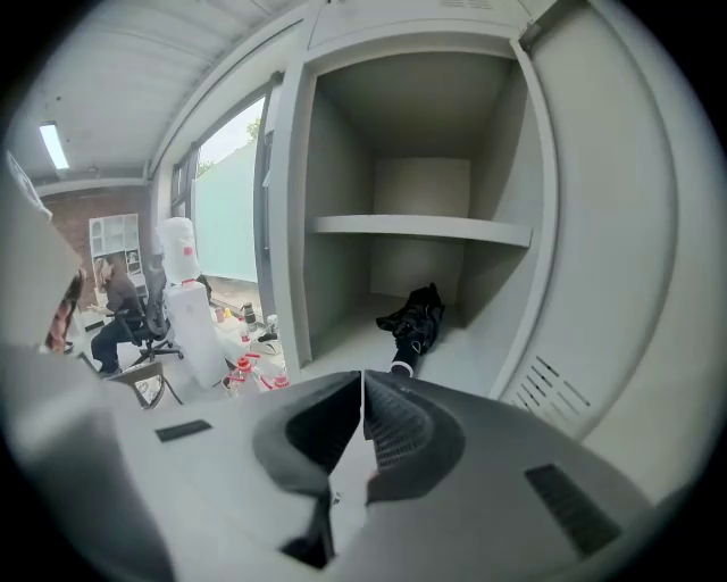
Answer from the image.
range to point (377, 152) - 430mm
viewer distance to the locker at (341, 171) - 278mm
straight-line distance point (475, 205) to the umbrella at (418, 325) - 334mm
